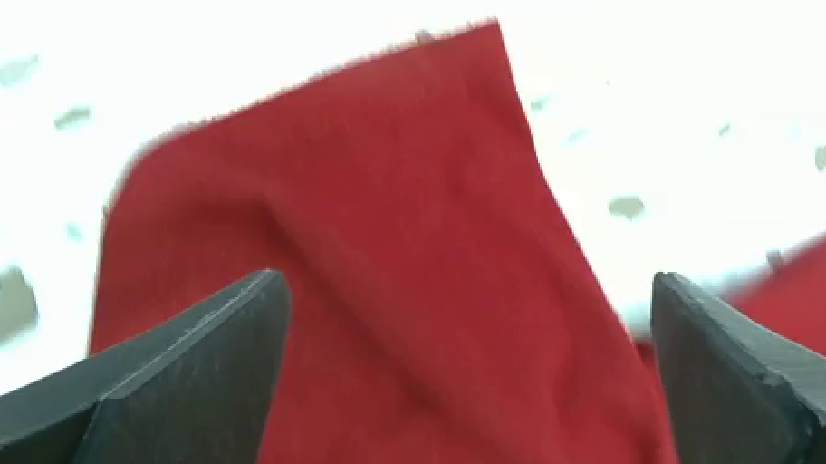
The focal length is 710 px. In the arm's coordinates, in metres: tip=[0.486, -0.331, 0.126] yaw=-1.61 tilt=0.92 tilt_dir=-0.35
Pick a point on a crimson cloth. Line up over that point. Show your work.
Crimson cloth: pixel (468, 443)
Going straight down, the gripper lands at: (364, 243)
Offset right in the image ≈ 0.039 m
Offset up in the image ≈ -0.076 m
Image right, in the arm's axes = (cos(yaw), sin(yaw)) = (cos(-1.61), sin(-1.61)) = (-0.039, -0.999)
Image up, in the arm's axes = (-sin(yaw), cos(yaw)) = (0.999, -0.039)
Move = offset right * image right + offset up * image up = 0.039 * (-0.039, -0.999) + (-0.076) * (0.999, -0.039) = (-0.077, -0.036) m
Goal = tip + move = (0.486, -0.331) + (-0.077, -0.036) = (0.409, -0.367) m
Distance to move = sqrt((-0.077)^2 + (-0.036)^2) = 0.085 m
Lined up before the move (within 0.02 m)? 0.085 >= 0.02, so no
